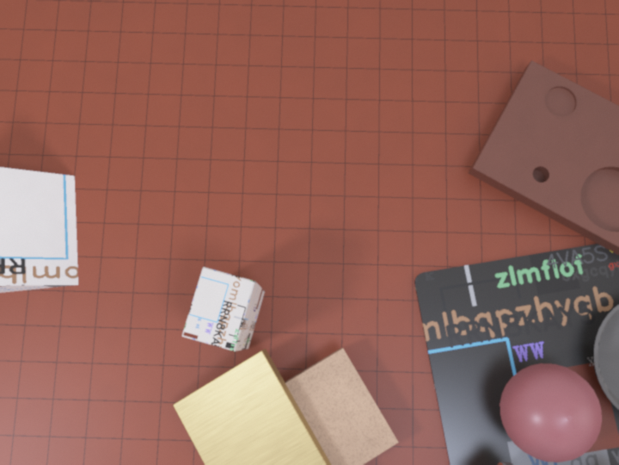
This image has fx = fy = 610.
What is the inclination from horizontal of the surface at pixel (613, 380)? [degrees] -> 0 degrees
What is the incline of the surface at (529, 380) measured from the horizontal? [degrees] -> 64 degrees
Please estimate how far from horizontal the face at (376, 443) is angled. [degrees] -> 0 degrees
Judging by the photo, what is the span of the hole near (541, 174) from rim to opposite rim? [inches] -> 0.5 inches
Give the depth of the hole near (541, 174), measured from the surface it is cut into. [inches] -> 0.4 inches
